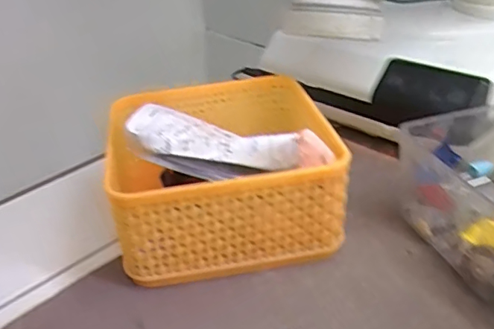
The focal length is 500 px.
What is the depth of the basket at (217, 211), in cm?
31.8
